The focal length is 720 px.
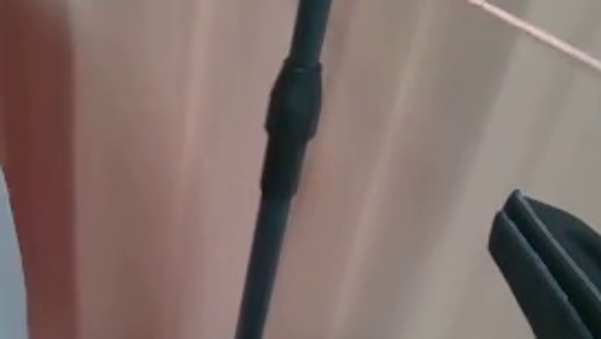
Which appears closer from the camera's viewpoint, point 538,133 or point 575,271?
point 575,271

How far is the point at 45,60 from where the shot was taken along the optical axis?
59.6 cm

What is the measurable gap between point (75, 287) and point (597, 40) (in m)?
0.543

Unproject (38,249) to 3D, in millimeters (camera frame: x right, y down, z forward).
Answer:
(-273, 83, 717)

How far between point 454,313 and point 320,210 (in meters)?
0.209

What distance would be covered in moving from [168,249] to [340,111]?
0.225 meters

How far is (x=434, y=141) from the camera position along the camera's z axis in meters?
0.680

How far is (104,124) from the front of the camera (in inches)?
25.04

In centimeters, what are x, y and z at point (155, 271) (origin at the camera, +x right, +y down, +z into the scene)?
(-15.3, 10.8, 74.1)

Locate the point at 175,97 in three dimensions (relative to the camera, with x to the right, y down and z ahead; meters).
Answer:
(-0.110, -0.062, 0.627)

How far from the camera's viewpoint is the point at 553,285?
0.490ft

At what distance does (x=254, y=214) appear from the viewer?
699 mm

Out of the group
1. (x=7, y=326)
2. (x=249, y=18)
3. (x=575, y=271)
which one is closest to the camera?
(x=575, y=271)

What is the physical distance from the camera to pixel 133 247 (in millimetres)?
720

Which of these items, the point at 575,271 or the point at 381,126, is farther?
the point at 381,126

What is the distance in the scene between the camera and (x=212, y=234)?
712 mm

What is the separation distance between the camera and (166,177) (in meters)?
0.672

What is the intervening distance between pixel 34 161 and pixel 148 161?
109 mm

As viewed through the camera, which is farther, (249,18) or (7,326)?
(249,18)

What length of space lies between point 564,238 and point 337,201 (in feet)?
1.787

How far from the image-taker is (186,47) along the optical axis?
23.65 inches

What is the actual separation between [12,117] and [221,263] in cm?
25.2

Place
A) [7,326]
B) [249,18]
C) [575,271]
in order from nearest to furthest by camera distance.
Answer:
[575,271], [7,326], [249,18]
